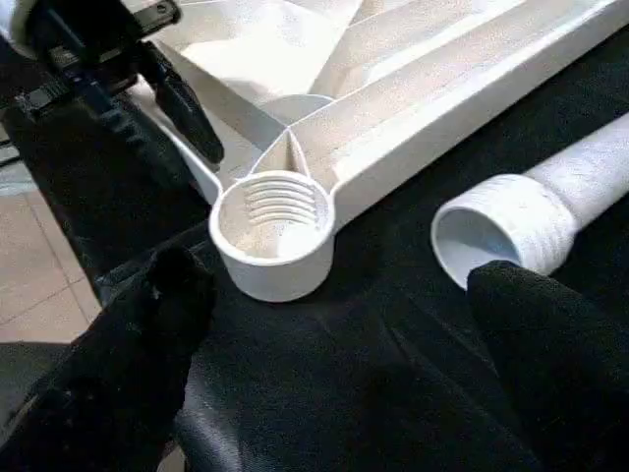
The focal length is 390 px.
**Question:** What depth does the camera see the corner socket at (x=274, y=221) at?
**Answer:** It's roughly 21.4 centimeters from the lens.

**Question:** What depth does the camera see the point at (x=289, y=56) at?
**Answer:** It's roughly 35.6 centimeters from the lens.

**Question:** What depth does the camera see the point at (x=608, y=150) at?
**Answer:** It's roughly 20.5 centimeters from the lens.

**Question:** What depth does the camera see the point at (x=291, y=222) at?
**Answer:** It's roughly 21.4 centimeters from the lens.

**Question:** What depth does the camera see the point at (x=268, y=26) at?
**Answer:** It's roughly 38.5 centimeters from the lens.

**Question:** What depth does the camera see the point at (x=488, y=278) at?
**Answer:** It's roughly 8.7 centimeters from the lens.

